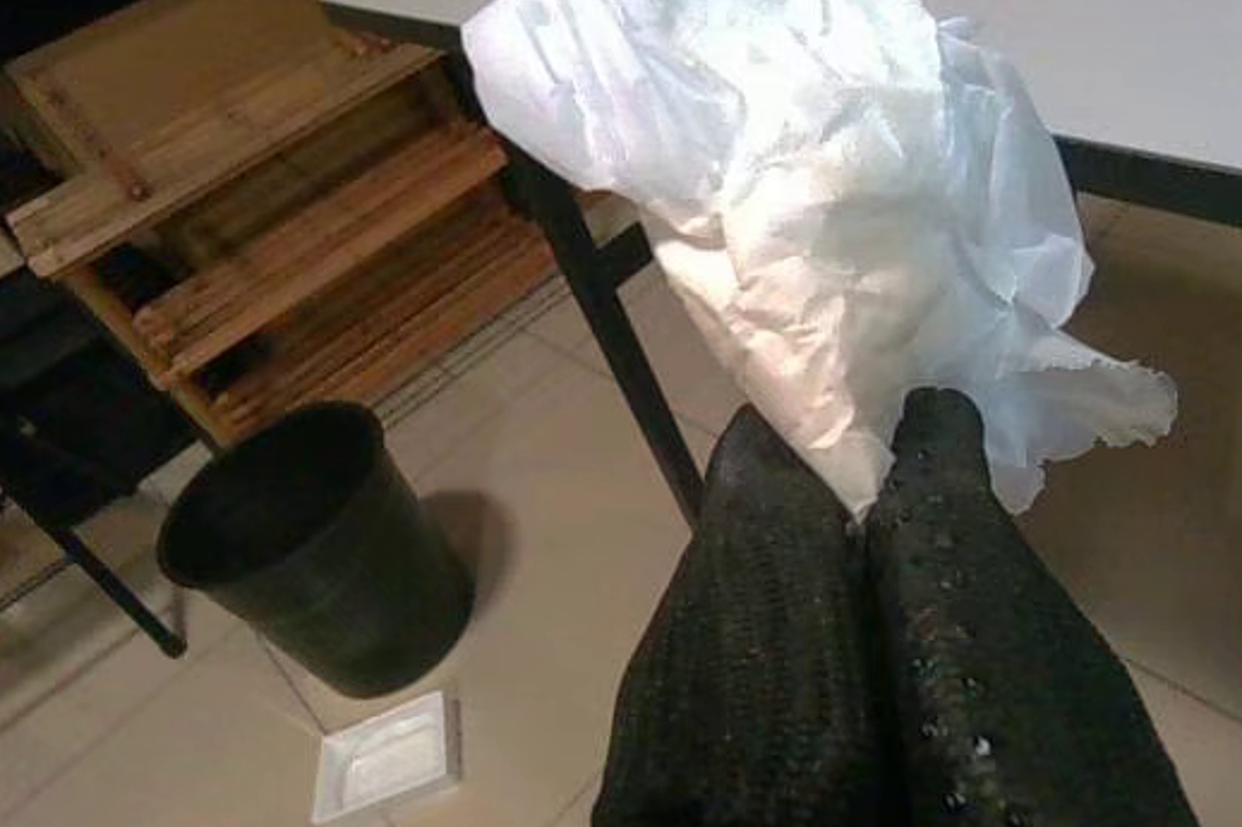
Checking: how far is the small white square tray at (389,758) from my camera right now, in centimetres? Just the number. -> 98.2
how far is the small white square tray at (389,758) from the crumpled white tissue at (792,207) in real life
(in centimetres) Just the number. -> 105.4
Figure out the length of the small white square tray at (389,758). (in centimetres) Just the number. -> 15.4
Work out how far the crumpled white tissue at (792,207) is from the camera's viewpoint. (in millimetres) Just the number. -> 80
